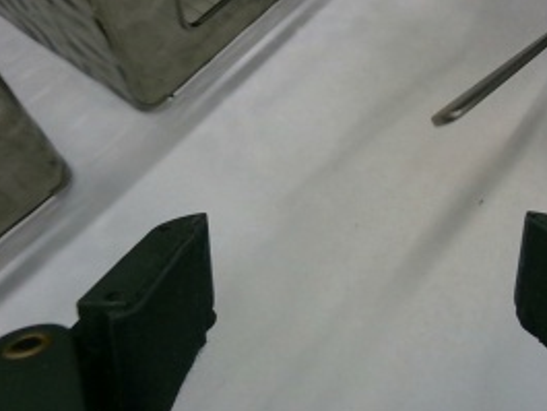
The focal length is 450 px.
Of the point at (x=393, y=354) and the point at (x=73, y=145), the more remote from the camera is the point at (x=73, y=145).
Of the point at (x=428, y=226) and the point at (x=422, y=38), the camera is farther from the point at (x=422, y=38).
The 3D distance between the point at (x=428, y=226) and the point at (x=300, y=151) comes to 75 mm.
The distance from the point at (x=73, y=145) to the point at (x=422, y=38) is 205 mm.
Going straight from the point at (x=393, y=354) to the point at (x=145, y=217) covers 128 mm.
Seen from the camera, the point at (x=145, y=217) lies at a depth of 216 mm.
The picture puts the point at (x=300, y=151) at a depth of 232 mm.
